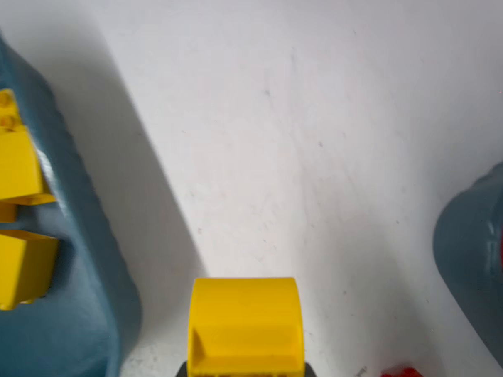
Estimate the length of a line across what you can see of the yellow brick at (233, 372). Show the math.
True size ≈ 3.0 cm
Opposite edges: (187, 372), (303, 372)
Size in pixels = 303 - 187 = 116 px
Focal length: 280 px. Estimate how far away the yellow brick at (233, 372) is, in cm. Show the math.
Distance = focal length · true size / size in pixels = 280 · 3.0 / 116 = 7.2 cm
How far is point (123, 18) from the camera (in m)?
0.21
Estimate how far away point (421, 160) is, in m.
0.20
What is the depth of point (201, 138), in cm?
20.6
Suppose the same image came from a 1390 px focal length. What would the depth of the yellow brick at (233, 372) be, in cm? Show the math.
Distance = focal length · true size / size in pixels = 1390 · 3.0 / 116 = 35.9 cm
